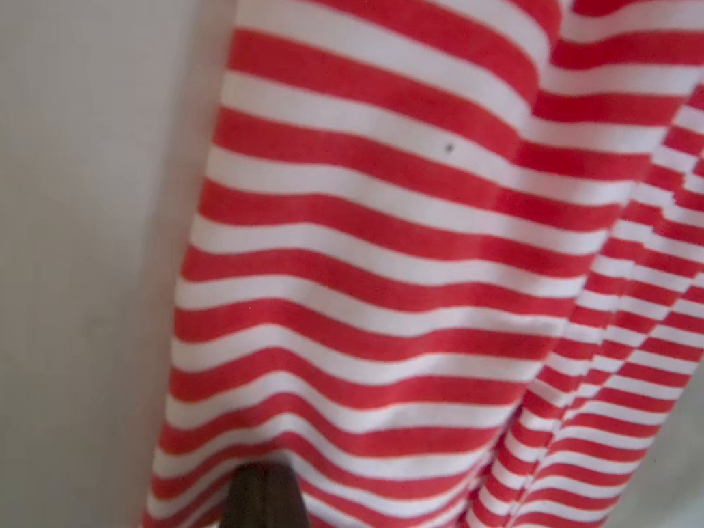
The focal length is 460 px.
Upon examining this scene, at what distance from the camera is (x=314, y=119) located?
0.215ft

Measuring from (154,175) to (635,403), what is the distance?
0.550 feet

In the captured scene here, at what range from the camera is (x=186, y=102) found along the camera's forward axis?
0.061m

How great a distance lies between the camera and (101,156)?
0.056 m

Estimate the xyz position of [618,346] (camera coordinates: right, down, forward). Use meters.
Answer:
(0.075, 0.022, 0.152)

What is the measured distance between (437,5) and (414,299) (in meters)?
0.045

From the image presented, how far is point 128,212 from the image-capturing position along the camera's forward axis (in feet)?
0.204

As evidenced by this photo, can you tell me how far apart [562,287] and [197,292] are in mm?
76

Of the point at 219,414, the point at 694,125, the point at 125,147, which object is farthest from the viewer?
the point at 694,125

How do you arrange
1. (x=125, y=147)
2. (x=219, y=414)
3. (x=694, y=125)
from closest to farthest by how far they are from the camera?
1. (x=125, y=147)
2. (x=219, y=414)
3. (x=694, y=125)

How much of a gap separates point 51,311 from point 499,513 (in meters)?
0.132

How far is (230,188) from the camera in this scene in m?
0.065

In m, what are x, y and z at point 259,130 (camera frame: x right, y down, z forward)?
(-0.013, -0.018, 0.063)

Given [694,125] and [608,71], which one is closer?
[608,71]

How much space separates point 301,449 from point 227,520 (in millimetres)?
20

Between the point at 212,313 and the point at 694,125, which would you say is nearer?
the point at 212,313

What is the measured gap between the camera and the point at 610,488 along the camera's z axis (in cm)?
18.1

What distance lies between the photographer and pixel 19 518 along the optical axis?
70mm

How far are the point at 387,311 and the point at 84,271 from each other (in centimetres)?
5.1

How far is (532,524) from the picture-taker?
17.4cm

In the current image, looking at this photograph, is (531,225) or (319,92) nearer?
(319,92)

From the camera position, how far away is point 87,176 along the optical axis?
0.185ft

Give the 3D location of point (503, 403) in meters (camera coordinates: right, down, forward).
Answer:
(0.034, 0.030, 0.119)
